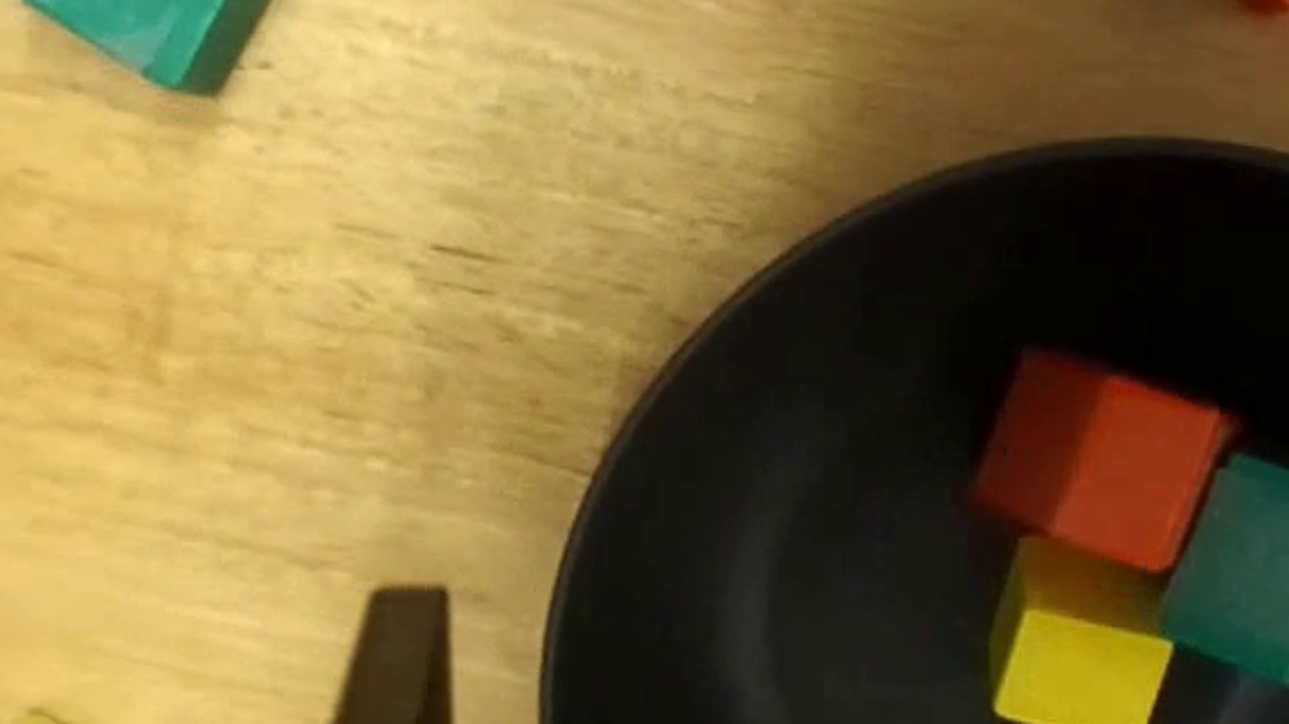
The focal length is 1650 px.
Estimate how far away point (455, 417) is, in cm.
30.9
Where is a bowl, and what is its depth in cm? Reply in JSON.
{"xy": [788, 435], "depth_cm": 29.9}
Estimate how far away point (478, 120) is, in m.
0.297
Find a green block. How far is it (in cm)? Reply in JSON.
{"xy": [1272, 569], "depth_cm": 27.0}
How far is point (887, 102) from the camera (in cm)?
29.5
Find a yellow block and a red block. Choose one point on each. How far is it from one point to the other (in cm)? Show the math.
Yellow block: at (1080, 648), depth ~ 28.5 cm
Red block: at (1105, 462), depth ~ 26.8 cm
Gap across the image ~ 3.2 cm
Depth gap = 28.5 - 26.8 = 1.7 cm
Distance = sqrt(gap across the image**2 + depth gap**2) = sqrt(3.2**2 + 1.7**2) = 3.6 cm
